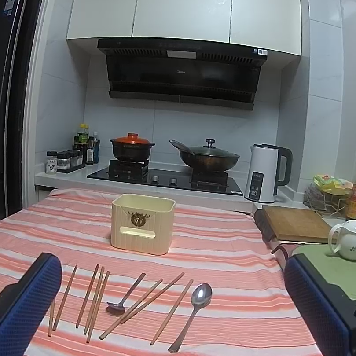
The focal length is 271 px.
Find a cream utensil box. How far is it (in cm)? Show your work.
Position in the image: (142, 227)
Opposite edges: (110, 220), (173, 227)
Apparent size = sqrt((173 - 110)**2 + (227 - 220)**2) = 63 px
True size ~ 17.1 cm
Depth = focal length * true size / apparent size = 271 * 17.1 / 63 = 73.6 cm
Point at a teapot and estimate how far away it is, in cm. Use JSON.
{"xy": [355, 244], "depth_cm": 53.0}
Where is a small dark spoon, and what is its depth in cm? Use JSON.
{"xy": [117, 307], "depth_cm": 45.1}
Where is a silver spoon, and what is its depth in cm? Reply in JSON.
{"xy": [194, 312], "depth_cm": 47.8}
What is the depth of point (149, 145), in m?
1.451
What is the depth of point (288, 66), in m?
1.431
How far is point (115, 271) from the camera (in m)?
0.598
